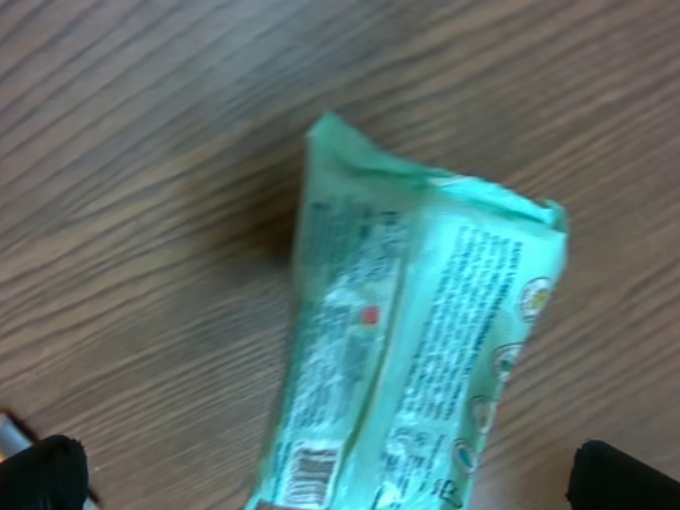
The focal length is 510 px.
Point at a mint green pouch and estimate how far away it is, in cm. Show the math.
Pixel: (431, 251)
Edge pixels: (296, 313), (518, 351)
Size in pixels = √((518 − 296)² + (351 − 313)²) = 225 px
Actual size ≈ 6.2 cm
Distance = focal length × actual size / size in pixels = 510 × 6.2 / 225 = 14.1 cm
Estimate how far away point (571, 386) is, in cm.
28.3
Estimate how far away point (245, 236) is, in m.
0.239
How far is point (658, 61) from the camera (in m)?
0.233
